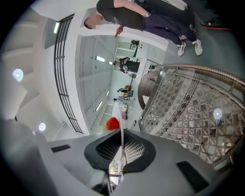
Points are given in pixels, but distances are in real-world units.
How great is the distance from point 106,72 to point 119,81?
175.0cm

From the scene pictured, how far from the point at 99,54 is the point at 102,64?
0.73m

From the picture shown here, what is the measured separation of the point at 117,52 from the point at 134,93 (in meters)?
4.39

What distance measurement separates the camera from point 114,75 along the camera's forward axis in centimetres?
537.9

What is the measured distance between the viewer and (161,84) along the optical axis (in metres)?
0.36

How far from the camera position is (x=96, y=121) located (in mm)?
4037

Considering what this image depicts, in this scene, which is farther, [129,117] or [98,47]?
[129,117]

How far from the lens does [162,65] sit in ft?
1.13

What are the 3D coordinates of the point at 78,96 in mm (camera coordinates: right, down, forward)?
(-1471, -110, 1645)

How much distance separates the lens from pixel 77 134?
2.92m

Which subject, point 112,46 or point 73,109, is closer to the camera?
point 73,109

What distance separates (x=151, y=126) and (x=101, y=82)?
4.11 m

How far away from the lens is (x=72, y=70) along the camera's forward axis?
1.21 m

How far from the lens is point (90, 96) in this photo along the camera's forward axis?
2.87m

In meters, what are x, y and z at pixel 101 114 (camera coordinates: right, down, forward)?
(-1.780, 1.257, 4.573)

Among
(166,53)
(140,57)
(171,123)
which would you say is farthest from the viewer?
(140,57)

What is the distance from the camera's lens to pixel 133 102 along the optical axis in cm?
423.1

